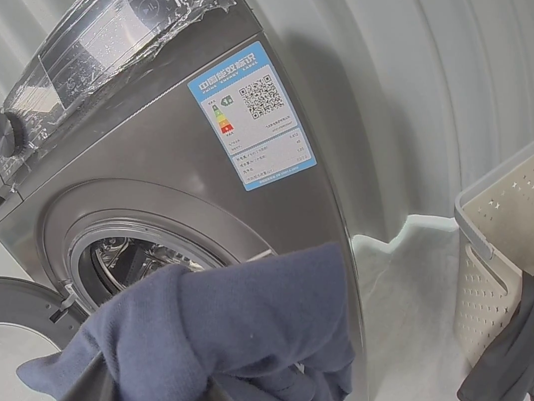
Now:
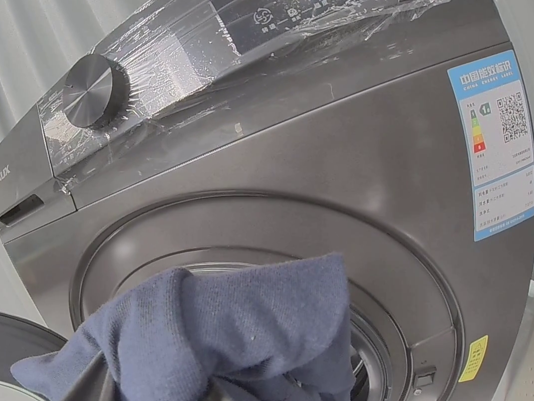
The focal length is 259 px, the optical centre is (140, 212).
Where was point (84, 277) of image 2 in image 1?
[43, 240]
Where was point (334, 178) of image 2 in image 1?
[135, 165]
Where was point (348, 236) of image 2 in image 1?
[160, 196]
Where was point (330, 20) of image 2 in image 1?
[101, 80]
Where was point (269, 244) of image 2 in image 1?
[123, 205]
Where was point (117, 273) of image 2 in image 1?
[59, 234]
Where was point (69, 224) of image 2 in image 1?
[22, 210]
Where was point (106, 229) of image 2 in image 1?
[43, 207]
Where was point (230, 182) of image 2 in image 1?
[87, 175]
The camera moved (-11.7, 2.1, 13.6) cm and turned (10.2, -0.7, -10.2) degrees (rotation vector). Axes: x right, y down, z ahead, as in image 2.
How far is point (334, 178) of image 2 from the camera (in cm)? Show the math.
Match in image 1: (135, 165)
Lens distortion: too large to triangulate
Depth ≈ 13.7 cm
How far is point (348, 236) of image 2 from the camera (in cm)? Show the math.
Match in image 1: (160, 196)
Lens distortion: too large to triangulate
Depth ≈ 14.6 cm
